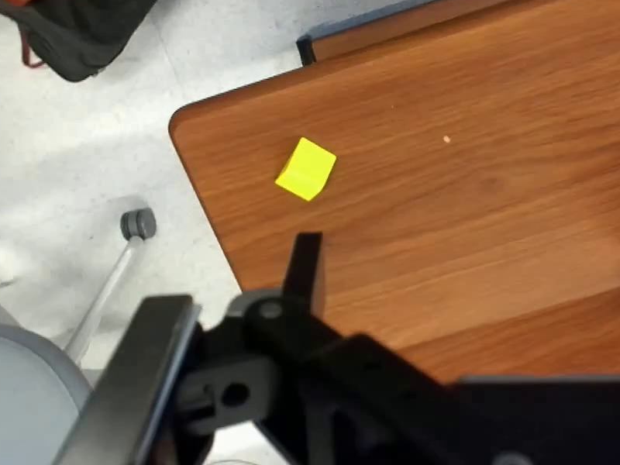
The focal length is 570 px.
- Judging by the image, how wide do you think the block at [304, 175] is, in cm?
- That'd be about 3.1cm.
- Depth reading at the block at [304, 175], in cm?
- It's 42.1cm away.
